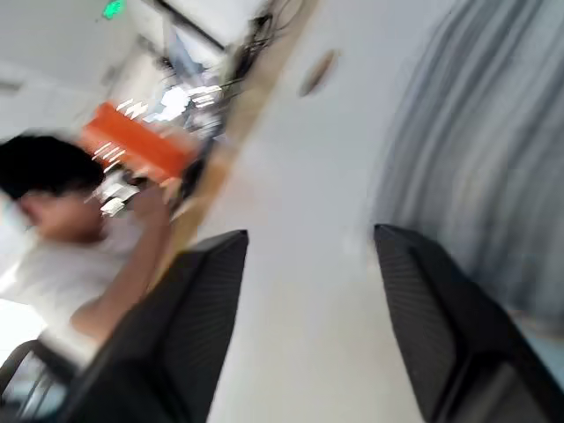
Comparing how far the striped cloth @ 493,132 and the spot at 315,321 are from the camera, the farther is the spot at 315,321.
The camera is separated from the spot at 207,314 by 0.069 m.
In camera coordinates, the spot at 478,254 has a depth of 0.084 m.
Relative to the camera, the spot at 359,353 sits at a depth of 0.112 m.
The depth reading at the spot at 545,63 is 0.092 m.
